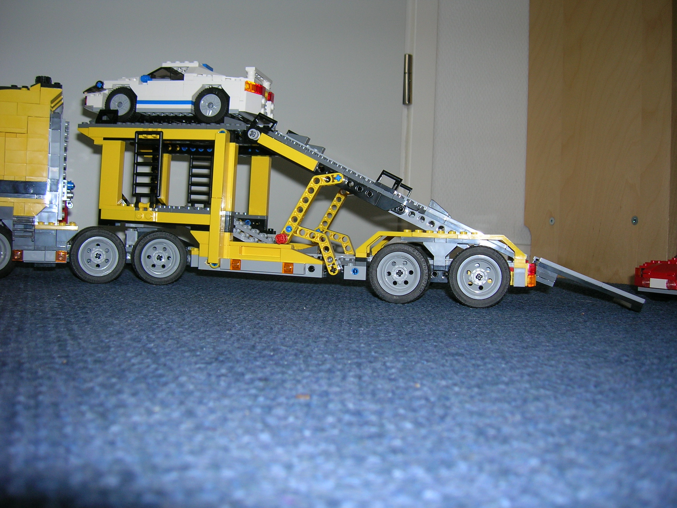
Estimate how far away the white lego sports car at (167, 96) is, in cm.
55.5
